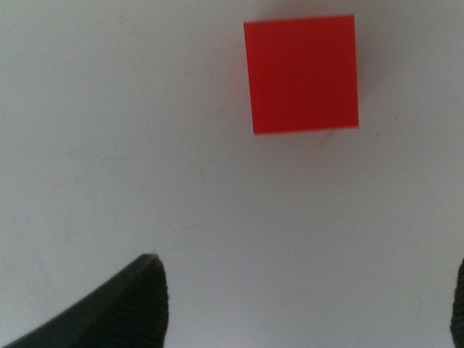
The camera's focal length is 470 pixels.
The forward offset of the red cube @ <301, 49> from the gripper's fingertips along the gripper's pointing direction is 108 millimeters.
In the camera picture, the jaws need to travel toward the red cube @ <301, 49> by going up.
